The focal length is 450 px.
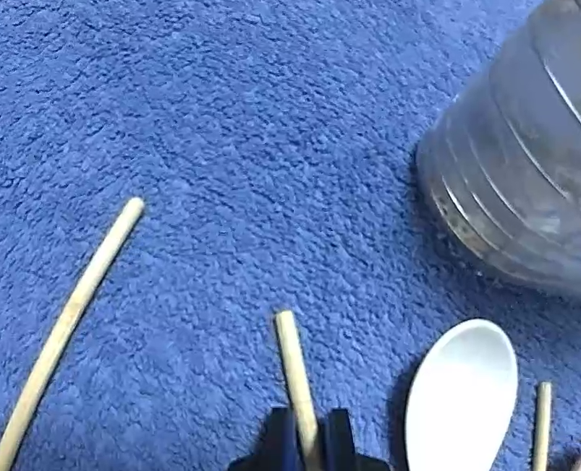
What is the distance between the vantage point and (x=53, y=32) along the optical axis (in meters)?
0.15

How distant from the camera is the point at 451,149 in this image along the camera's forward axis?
0.13 m

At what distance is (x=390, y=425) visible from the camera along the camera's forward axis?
0.12 m

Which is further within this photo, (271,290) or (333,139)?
(333,139)

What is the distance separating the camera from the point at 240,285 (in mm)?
123

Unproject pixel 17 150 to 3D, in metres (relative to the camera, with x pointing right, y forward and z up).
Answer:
(-0.088, 0.123, 0.031)

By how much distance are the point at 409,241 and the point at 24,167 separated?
12.8 cm

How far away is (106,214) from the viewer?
0.12 m

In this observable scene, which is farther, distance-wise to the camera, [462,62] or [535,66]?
[462,62]

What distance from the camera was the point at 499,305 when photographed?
143mm

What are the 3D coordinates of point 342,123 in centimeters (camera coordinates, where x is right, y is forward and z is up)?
(1.8, 15.7, 4.1)

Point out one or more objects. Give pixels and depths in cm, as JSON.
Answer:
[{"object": "white ceramic spoon", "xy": [462, 397], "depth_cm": 10.9}, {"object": "long loose chopstick", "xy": [45, 364], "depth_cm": 9.9}, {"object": "blue towel", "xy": [173, 108], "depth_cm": 14.3}, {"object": "pale wooden chopstick", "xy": [299, 376], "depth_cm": 11.4}, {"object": "thin chopstick", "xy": [540, 455], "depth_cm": 12.2}]

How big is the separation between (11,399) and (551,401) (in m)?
0.18

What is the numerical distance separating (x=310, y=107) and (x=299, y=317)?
7.7 cm

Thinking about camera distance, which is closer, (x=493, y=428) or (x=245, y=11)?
(x=493, y=428)

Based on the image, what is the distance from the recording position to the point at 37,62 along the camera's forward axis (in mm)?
138

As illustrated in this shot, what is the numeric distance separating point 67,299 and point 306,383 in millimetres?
70

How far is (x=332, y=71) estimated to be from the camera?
0.551 ft
